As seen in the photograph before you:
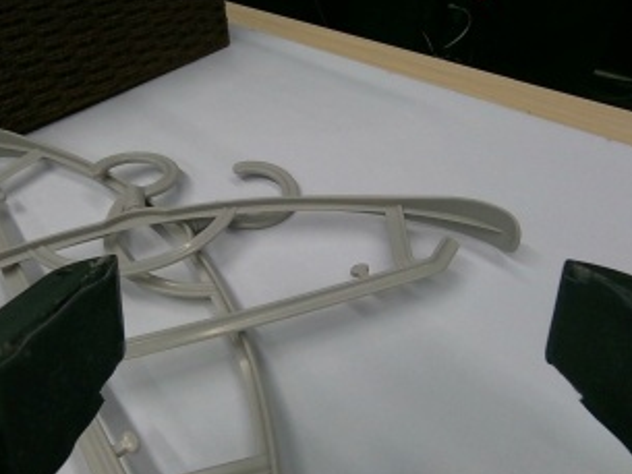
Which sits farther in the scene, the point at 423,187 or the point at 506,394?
the point at 423,187

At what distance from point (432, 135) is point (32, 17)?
1.114 ft

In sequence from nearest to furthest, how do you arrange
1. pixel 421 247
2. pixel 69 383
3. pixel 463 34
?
pixel 69 383
pixel 421 247
pixel 463 34

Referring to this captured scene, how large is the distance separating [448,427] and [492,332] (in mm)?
58

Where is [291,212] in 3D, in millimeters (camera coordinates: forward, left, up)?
(302, 17, 17)

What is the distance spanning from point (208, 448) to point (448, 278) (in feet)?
0.512

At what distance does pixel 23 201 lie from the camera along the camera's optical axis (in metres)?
0.322

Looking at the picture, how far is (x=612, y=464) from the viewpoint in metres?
0.191

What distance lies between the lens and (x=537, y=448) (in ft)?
0.641

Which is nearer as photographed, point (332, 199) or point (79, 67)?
point (332, 199)

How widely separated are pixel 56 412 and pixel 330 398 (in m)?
0.162

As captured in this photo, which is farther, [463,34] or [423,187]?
[463,34]

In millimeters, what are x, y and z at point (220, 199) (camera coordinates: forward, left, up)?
(317, 68, 26)

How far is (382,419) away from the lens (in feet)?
0.673

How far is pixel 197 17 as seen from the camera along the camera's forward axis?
0.464 meters

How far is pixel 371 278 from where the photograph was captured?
244mm

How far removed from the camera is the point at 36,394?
0.062m

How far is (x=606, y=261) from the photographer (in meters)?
0.266

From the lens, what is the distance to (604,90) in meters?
1.597

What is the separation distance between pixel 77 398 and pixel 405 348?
182 mm

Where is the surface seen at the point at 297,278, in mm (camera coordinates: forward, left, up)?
(264, 11, -24)

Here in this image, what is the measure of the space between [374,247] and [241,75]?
10.55 inches

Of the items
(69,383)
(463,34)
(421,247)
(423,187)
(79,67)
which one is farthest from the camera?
(463,34)
